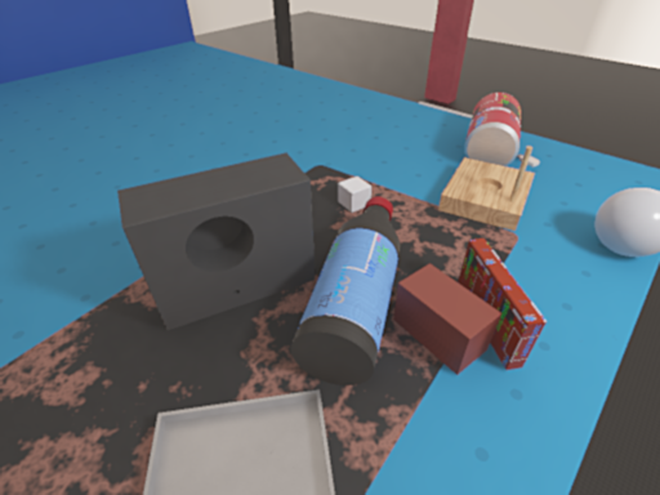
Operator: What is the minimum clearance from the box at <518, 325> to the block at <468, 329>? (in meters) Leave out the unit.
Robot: 0.005
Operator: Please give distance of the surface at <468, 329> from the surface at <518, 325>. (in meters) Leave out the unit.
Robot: 0.035
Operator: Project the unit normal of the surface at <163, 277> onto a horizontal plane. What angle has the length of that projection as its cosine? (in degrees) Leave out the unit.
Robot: 0
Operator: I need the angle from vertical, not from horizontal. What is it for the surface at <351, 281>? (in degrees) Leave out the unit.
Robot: 86
